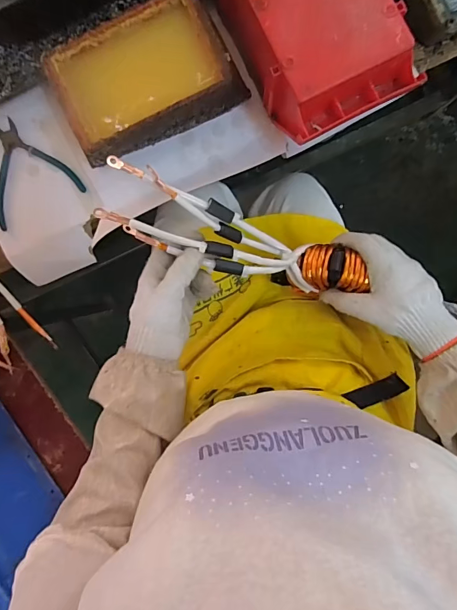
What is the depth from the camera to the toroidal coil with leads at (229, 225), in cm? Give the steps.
Opposite edges: (109, 165), (367, 270)
Actual size across the view ~ 30.6 cm
Size in pixels = sqrt((367 - 109)**2 + (270 - 165)**2) = 279 px
Focal length ~ 410 px
Distance = focal length * actual size / size in pixels = 410 * 30.6 / 279 = 45.0 cm
